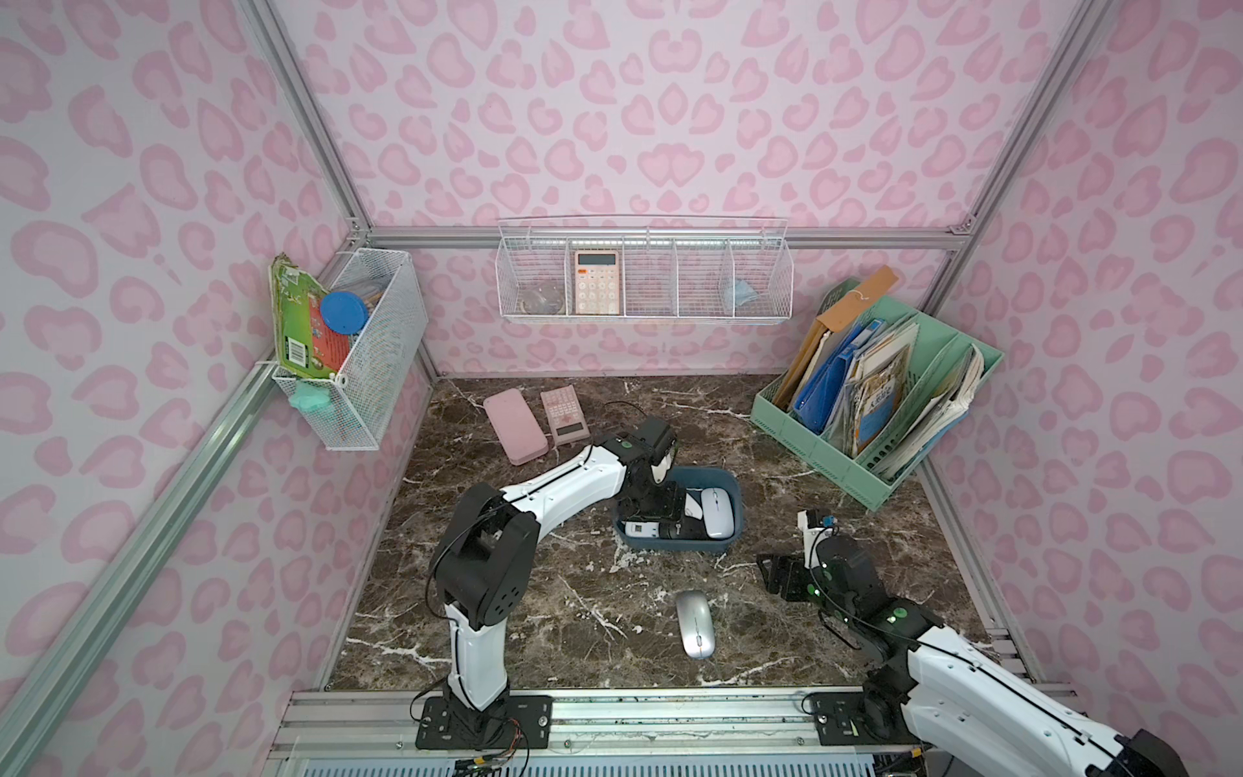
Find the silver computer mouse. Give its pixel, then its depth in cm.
(694, 614), 86.6 cm
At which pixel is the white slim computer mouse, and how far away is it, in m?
(718, 518), 0.952 m
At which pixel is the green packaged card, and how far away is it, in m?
(305, 344), 0.705 m
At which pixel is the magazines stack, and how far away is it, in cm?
(877, 379), 91.4 cm
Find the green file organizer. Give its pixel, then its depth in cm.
(865, 409), 94.4 cm
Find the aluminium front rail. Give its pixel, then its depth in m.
(674, 731), 0.744 m
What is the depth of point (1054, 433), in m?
0.81
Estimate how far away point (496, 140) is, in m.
0.85
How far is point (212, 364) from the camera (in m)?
0.65
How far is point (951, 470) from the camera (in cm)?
107.4
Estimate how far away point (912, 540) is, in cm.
93.9
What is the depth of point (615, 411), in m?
1.16
